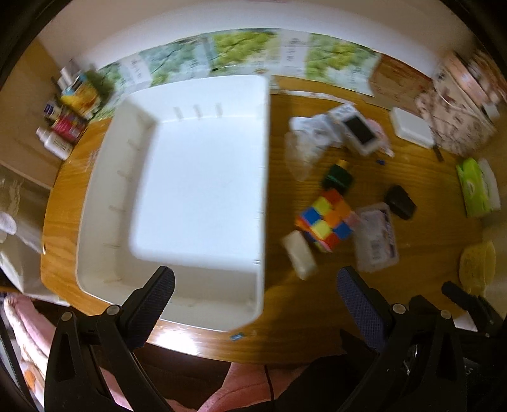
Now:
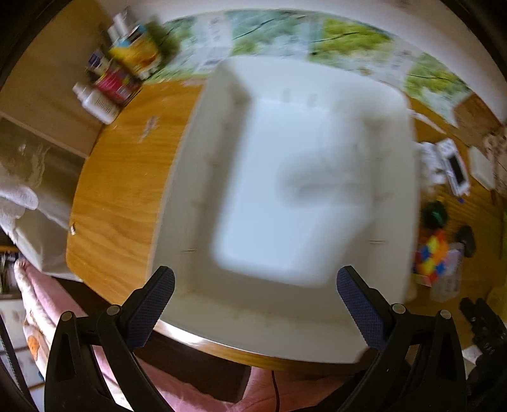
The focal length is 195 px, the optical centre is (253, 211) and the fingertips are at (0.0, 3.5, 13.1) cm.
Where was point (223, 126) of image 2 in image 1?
[135, 148]
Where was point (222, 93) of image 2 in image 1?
[131, 122]
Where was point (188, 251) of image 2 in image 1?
[110, 246]
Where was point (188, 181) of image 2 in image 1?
[104, 192]
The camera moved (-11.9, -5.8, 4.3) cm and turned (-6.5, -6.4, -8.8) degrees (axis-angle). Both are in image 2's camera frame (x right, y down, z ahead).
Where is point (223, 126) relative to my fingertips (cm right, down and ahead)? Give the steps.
Match in image 1: (135, 148)
Lens distortion: too large to triangulate
Depth ~ 26.3 cm
Right of the camera ~ -4.4 cm
Down from the camera ~ -12.4 cm
Offset = (right, down, depth) - fingertips = (-4.4, -12.4, 26.3) - (0.0, 3.5, 13.1) = (-4.4, -15.9, 13.2) cm
Between the fingers? no
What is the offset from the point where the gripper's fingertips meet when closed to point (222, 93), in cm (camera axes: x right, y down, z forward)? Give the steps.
Match in image 1: (131, 122)
Lens distortion: too large to triangulate
Depth ~ 22.9 cm
Right of the camera ~ -4.3 cm
Down from the camera ~ -16.3 cm
Offset = (right, down, depth) - fingertips = (-4.3, -16.3, 22.9) - (0.0, 3.5, 13.1) = (-4.3, -19.8, 9.8) cm
Between the fingers? no
